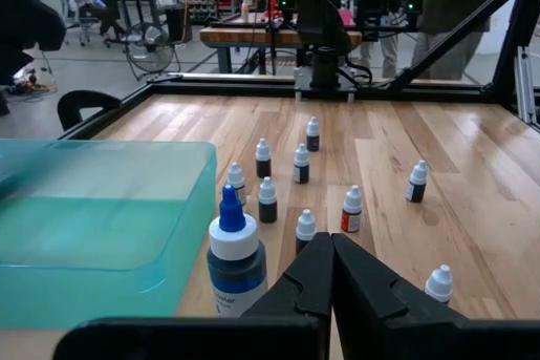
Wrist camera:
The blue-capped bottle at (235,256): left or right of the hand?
left
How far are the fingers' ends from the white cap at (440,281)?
about 15.6cm
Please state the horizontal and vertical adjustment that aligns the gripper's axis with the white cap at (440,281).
8.4cm right / 8.2cm down
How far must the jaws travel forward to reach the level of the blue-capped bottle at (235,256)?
about 6.4cm
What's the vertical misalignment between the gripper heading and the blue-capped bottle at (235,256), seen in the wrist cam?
4.0cm down
